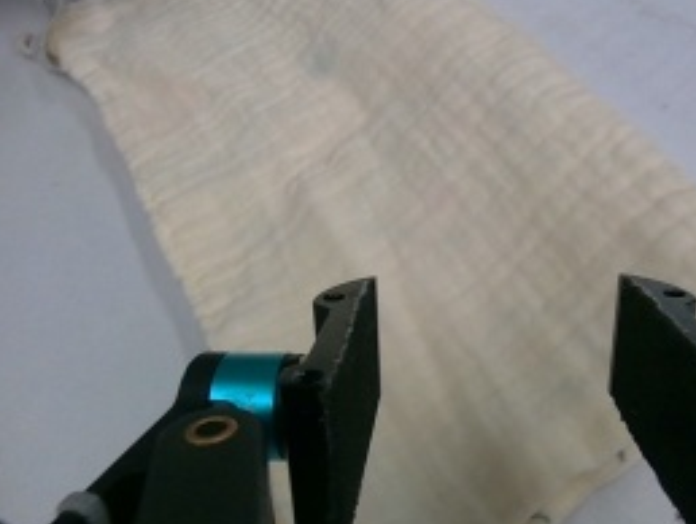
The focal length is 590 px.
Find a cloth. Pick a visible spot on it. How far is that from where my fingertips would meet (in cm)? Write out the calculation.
Where the fingertips would meet: pixel (482, 336), depth ≈ 11.2 cm
Cloth: pixel (432, 209), depth ≈ 17.5 cm
Forward = object depth - fingertip depth = 17.5 - 11.2 = 6.3 cm
Right of the fingertips ≈ -1.0 cm
Down from the fingertips ≈ -3.4 cm
Distance = √(forward² + right² + down²) = √(6.3² + (-1.0)² + (-3.4)²) = 7.2 cm
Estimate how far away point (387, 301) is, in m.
0.17
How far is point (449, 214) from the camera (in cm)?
17.1
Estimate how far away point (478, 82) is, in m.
0.18
